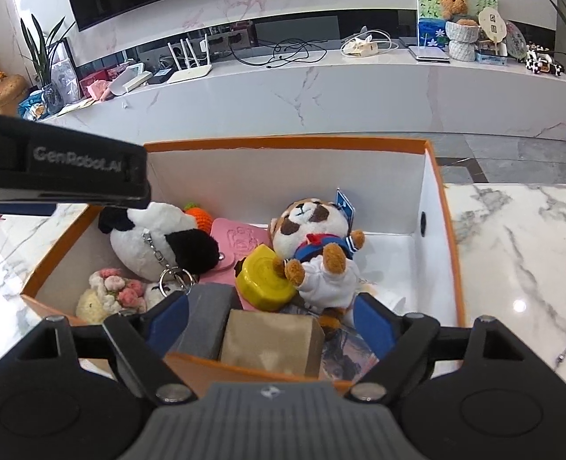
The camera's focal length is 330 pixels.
Which sits closer to the camera, the spot at (463, 314) or the spot at (144, 158), in this frame?
A. the spot at (144, 158) B. the spot at (463, 314)
A.
How far is the spot at (144, 158) to the spot at (463, 314)?
A. 6 inches B. 66 inches C. 14 inches D. 30 inches
A.
For this image, determine the depth of the spot at (171, 104).
A. 90 inches B. 154 inches C. 53 inches D. 262 inches
C.
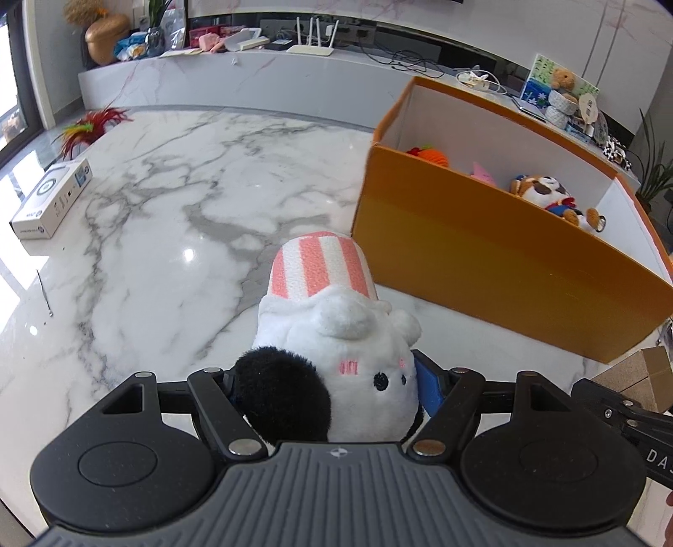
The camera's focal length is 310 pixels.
Which sits closer to the camera, the spot at (564, 320) or the spot at (122, 454), in this frame?
A. the spot at (122, 454) B. the spot at (564, 320)
A.
How far is the spot at (122, 454) to the spot at (291, 281)?
A. 6 inches B. 2 inches C. 4 inches
C.
For this image, determine the depth of the spot at (361, 313).
A. 9 inches B. 4 inches
B.
